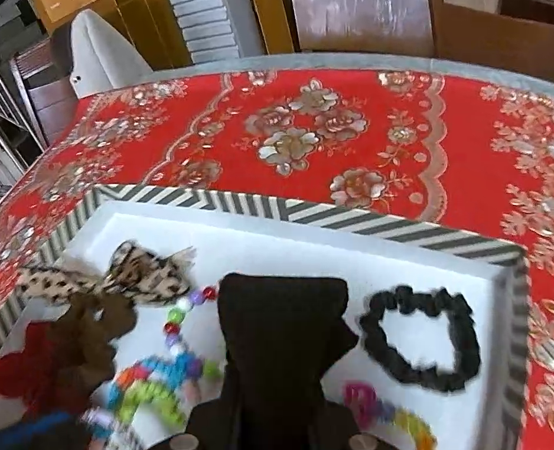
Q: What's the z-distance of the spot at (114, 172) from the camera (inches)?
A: It's about 15.0 inches away.
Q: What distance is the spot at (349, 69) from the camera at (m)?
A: That's 0.417 meters.
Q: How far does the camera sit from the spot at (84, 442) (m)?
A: The depth is 0.131 meters.
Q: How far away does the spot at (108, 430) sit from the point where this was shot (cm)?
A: I'd estimate 16.9 centimeters.
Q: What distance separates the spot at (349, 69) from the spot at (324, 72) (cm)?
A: It's about 3.1 centimeters.
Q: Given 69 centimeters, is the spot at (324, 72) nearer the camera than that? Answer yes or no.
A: Yes.
